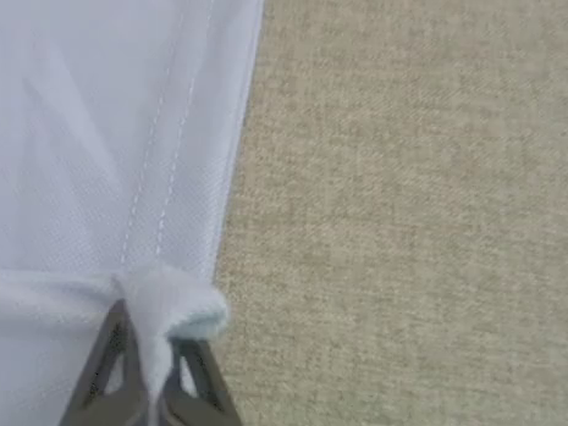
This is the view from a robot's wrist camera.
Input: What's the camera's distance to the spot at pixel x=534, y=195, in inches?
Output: 5.9 inches
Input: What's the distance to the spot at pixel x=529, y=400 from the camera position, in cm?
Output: 12.9 centimetres
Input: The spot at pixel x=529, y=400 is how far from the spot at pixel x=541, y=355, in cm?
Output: 1.0 centimetres
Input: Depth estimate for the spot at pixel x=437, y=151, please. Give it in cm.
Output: 15.0 centimetres
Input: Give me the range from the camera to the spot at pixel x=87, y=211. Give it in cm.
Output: 12.7 centimetres
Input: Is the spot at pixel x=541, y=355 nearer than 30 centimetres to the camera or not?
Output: yes
